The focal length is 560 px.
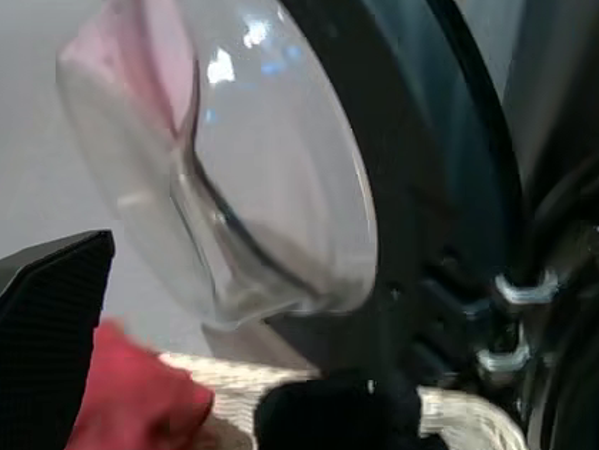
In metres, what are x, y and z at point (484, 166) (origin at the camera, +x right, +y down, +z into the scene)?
(0.080, -0.026, 0.240)

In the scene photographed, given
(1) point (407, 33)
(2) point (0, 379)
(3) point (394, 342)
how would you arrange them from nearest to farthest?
1. (2) point (0, 379)
2. (1) point (407, 33)
3. (3) point (394, 342)

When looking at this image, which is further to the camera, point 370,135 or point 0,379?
point 370,135

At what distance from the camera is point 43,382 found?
81 millimetres

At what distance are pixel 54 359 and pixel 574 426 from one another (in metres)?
0.25

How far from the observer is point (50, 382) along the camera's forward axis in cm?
8.3

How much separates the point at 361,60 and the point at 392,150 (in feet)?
0.15

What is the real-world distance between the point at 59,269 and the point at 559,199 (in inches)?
8.14

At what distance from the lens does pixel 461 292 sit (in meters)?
0.28

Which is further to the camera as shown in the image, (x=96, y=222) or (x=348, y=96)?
(x=96, y=222)

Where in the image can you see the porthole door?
[234, 142]

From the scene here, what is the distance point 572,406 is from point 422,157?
0.437ft

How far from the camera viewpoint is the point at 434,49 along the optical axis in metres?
0.23

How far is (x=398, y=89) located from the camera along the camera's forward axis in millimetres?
240

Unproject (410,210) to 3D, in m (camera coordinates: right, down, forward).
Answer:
(0.055, -0.007, 0.275)

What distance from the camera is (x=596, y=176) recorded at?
20.1cm

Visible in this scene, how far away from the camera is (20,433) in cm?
7.5

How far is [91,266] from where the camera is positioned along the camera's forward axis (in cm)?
9.6
